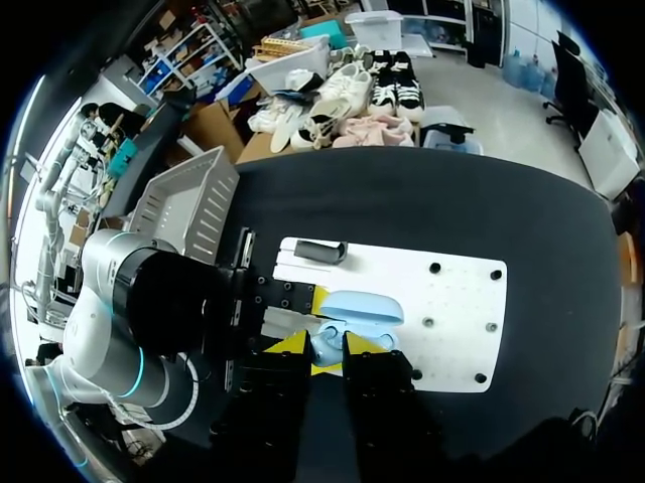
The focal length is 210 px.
Operator: Who's closer to the camera, the open lid at (x=362, y=307) or the spot at (x=345, y=415)?
Robot: open lid at (x=362, y=307)
Operator: Depth order question: does the spot at (x=409, y=93) come after the spot at (x=178, y=307) going away from the camera? (yes/no)
Robot: yes
Operator: The spot at (x=354, y=339) and the spot at (x=234, y=155): how much farther off is the second one (cm)? A rough figure will do. Number only.
Robot: 121
Operator: I'd like the distance from the camera to the small light blue earbud at (x=328, y=352). Use cm. A rough figure will do. Number only.
Robot: 10
Operator: Tell me: the spot at (x=458, y=185) or the spot at (x=377, y=161), which is nearer the camera?
Robot: spot at (x=458, y=185)
Operator: Distance from the open lid at (x=362, y=307) to the spot at (x=345, y=415) (cm)? A rough figure will do. Number only.
Robot: 20
